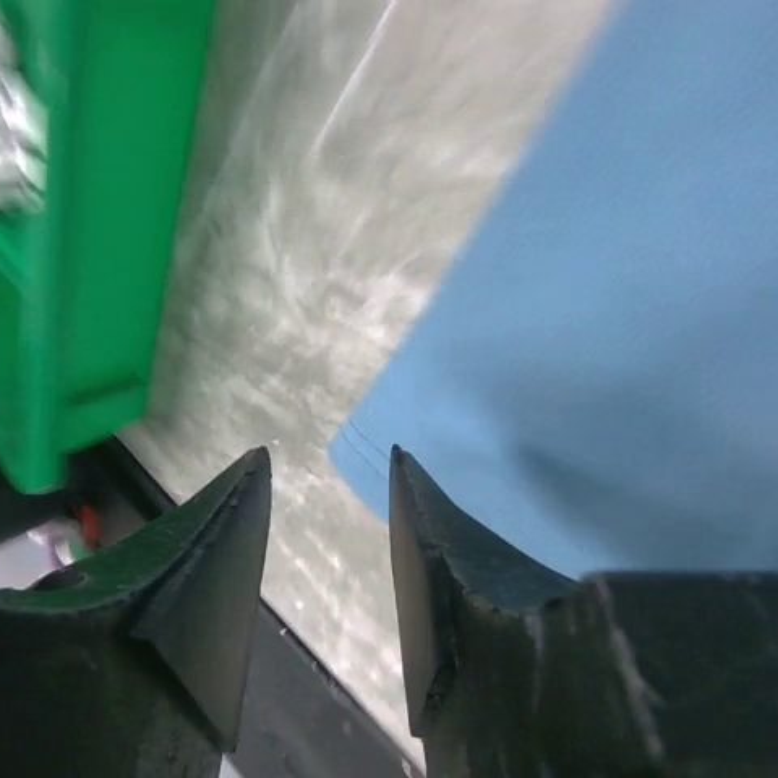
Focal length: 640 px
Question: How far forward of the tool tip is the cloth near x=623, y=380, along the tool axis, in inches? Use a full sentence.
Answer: Projected onto the approach axis, the distance from the fingertips to the cloth near x=623, y=380 comes to 0.7 inches.

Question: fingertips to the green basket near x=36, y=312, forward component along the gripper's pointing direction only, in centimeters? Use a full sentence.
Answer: The forward distance from the fingertips along the tool axis to the green basket near x=36, y=312 is 7.4 centimeters.

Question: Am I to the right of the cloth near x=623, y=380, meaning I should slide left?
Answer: No.

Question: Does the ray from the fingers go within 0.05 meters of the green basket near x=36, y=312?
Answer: No.

